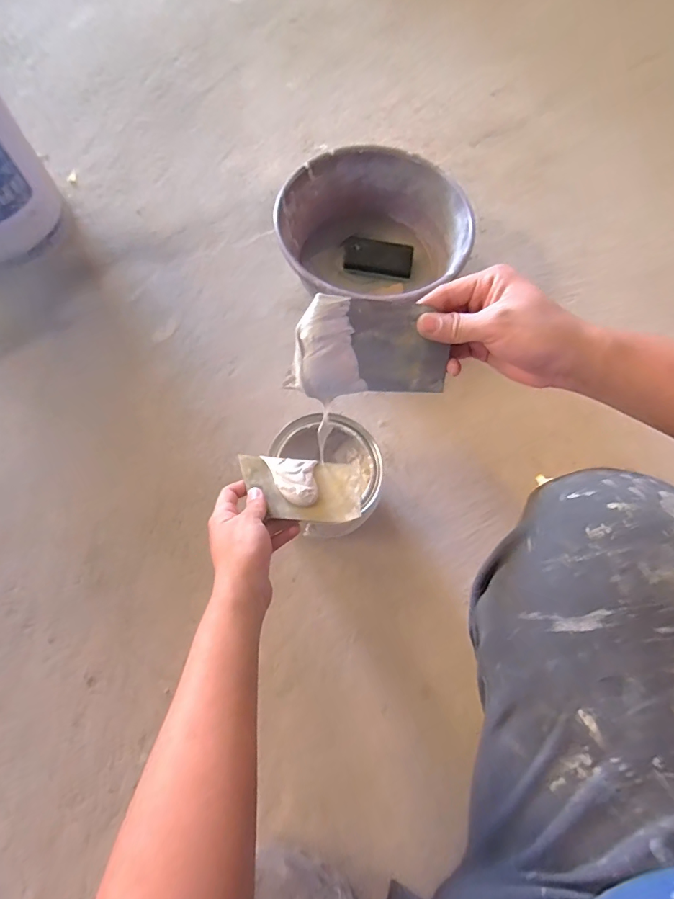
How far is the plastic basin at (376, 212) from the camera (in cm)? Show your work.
Endpoints: (272, 223), (475, 223)
True size ≈ 37.7 cm
Size in pixels = 475 − 272 = 203 px
Focal length ≈ 440 px
Distance = focal length × true size ÷ size in pixels = 440 × 37.7 ÷ 203 = 81.7 cm
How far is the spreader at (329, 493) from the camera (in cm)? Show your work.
Endpoints: (244, 485), (360, 494)
True size ≈ 13.4 cm
Size in pixels = √((360 − 244)² + (494 − 485)²) = 116 px
Distance = focal length × true size ÷ size in pixels = 440 × 13.4 ÷ 116 = 50.8 cm
